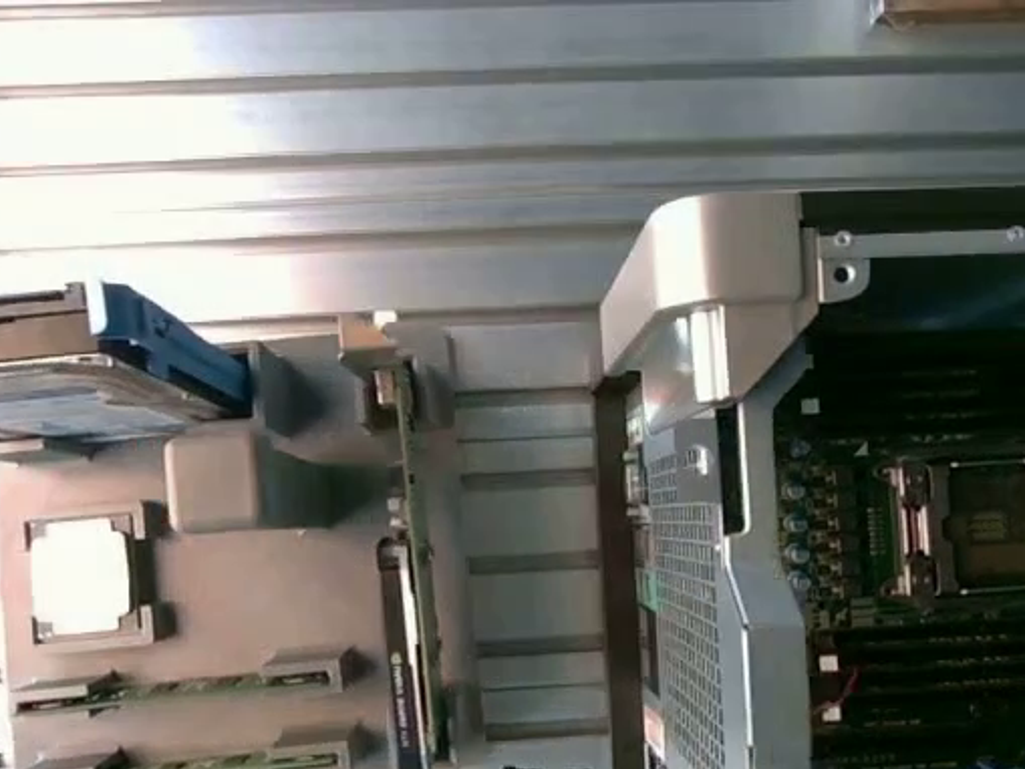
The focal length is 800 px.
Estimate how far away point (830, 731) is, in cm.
36.1
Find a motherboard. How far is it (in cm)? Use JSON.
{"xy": [969, 474], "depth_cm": 36.8}
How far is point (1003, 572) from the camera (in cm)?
36.6
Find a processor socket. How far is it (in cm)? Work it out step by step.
Location: (987, 524)
Edge pixels: (976, 456), (986, 593)
Size in the image = √((986 − 976)² + (593 − 456)²) = 137 px
Physical size ≈ 6.4 cm
Depth = focal length × physical size / size in the image = 800 × 6.4 / 137 = 37.4 cm
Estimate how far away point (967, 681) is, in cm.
36.6
